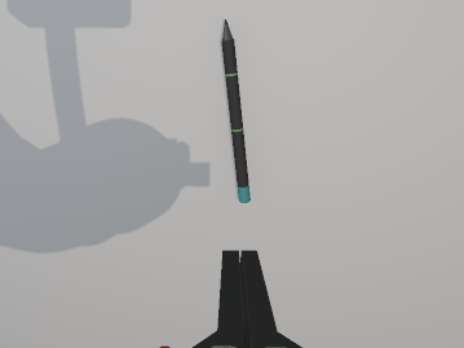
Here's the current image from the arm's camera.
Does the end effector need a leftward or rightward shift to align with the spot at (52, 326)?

Left

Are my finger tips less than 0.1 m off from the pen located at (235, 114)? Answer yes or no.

No

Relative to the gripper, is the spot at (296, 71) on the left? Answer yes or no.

No

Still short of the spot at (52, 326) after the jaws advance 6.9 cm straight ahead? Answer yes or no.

Yes

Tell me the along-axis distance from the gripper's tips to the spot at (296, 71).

167 mm

